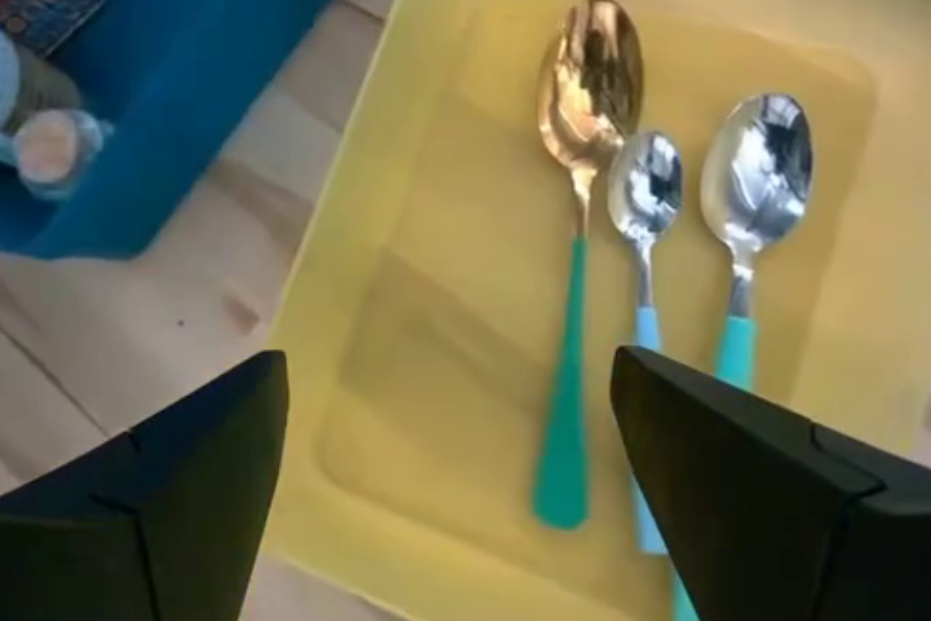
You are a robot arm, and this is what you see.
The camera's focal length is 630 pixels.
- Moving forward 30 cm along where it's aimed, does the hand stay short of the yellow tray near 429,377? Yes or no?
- no
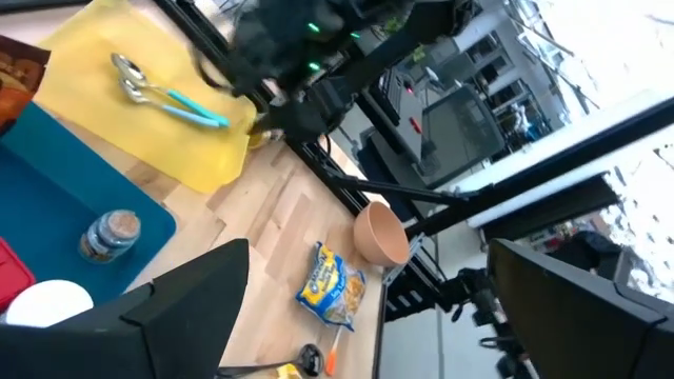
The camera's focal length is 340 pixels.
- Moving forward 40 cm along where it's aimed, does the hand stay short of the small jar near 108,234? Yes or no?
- no
